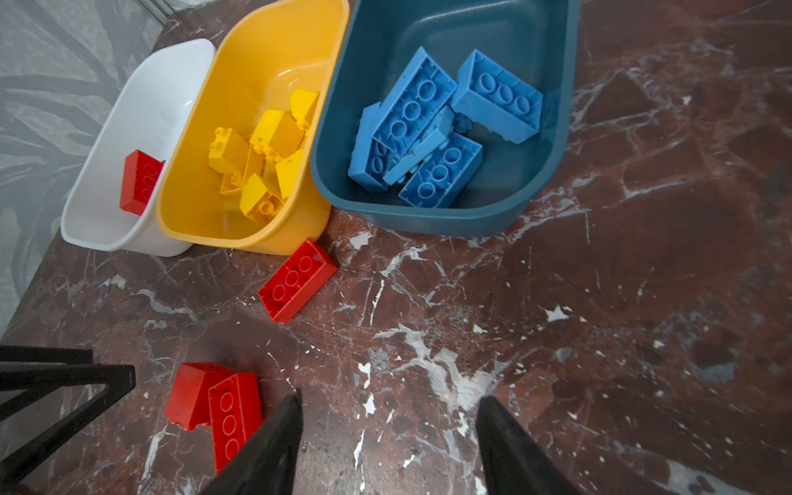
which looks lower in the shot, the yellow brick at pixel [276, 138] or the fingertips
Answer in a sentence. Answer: The fingertips are lower in the shot.
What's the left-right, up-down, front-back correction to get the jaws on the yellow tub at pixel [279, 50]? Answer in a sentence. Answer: The move is 12.0 cm to the left, 13.5 cm up and 32.9 cm forward.
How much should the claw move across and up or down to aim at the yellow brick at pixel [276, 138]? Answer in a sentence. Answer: Adjust 10.6 cm to the left and 5.4 cm up.
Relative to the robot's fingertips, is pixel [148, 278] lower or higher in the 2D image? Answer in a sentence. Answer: Pixel [148, 278] is higher in the 2D image.
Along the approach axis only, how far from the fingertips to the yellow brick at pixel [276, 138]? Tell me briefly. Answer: 23.7 cm ahead.
